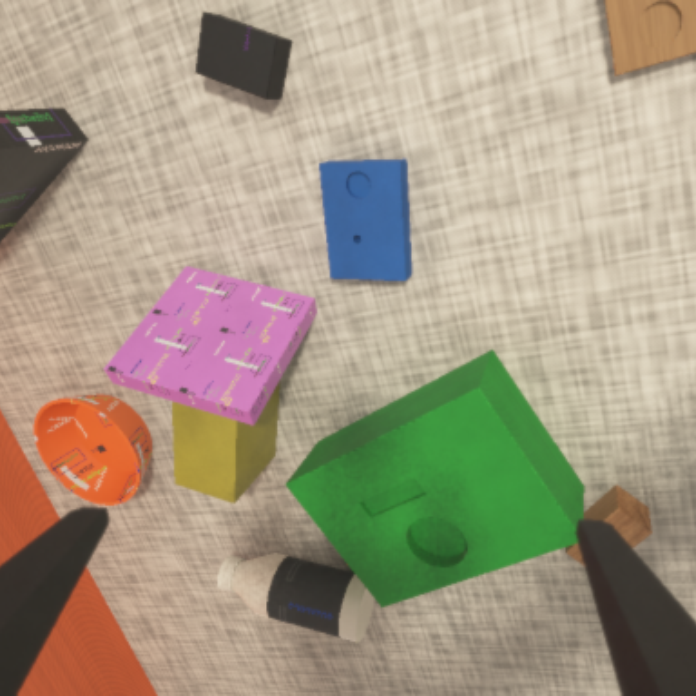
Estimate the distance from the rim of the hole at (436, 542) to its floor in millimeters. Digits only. 11
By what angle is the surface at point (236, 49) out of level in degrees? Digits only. 0
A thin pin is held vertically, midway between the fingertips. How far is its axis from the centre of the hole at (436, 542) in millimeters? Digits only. 220
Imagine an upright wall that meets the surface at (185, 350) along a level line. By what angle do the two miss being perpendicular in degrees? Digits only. 64
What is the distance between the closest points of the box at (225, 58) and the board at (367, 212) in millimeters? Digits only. 48
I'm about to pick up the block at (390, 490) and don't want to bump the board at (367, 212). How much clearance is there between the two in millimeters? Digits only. 73
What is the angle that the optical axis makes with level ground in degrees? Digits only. 58
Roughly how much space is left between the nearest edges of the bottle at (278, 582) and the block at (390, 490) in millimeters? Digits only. 31
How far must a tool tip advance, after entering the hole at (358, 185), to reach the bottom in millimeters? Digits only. 4
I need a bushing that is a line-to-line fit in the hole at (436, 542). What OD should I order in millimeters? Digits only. 44
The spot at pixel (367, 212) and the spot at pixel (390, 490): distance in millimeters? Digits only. 188
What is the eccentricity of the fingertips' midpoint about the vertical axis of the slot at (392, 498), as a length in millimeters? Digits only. 197
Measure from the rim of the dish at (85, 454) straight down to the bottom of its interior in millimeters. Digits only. 31
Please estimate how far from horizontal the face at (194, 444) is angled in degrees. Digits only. 0
